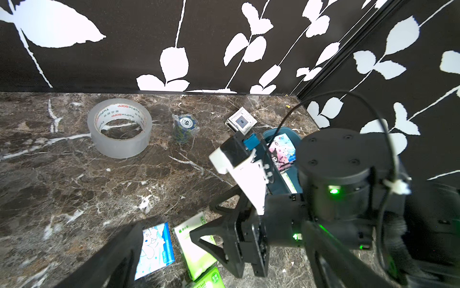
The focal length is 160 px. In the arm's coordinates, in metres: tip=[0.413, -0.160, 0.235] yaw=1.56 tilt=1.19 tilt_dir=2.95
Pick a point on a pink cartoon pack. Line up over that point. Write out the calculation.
Pink cartoon pack: at (280, 151)
Going straight down, the gripper lands at: (170, 260)
Gap right in the picture ~ 0.221 m
Gap up in the picture ~ 0.215 m
Picture right, in the arm's axes = (cos(yaw), sin(yaw)) = (cos(1.56), sin(1.56)) = (0.011, 1.000)
Picture up, in the arm's axes = (-sin(yaw), cos(yaw)) = (-1.000, 0.011)
Move = gap right * picture right + gap up * picture up = 0.221 * (0.011, 1.000) + 0.215 * (-1.000, 0.011) = (-0.213, 0.223) m
Target = tip + move = (0.413, -0.160) + (-0.213, 0.223) = (0.200, 0.063) m
Length of the move = sqrt((-0.213)**2 + 0.223**2) = 0.308 m
Already lined up (within 0.02 m)? 0.308 >= 0.02, so no
